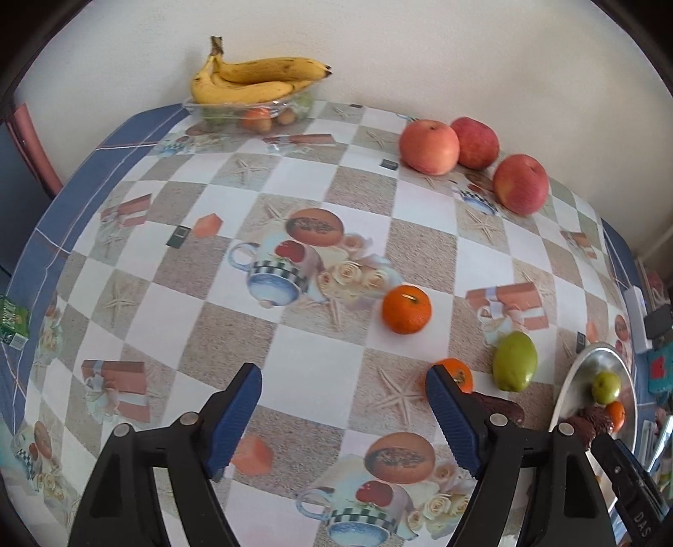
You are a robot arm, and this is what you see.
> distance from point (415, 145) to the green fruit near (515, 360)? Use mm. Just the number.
227
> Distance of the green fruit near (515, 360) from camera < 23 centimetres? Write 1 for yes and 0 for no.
1
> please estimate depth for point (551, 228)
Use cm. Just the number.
26.1
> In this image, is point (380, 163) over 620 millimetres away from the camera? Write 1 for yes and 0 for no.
0
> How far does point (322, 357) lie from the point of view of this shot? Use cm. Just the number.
17.5
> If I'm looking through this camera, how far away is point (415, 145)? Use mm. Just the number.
234
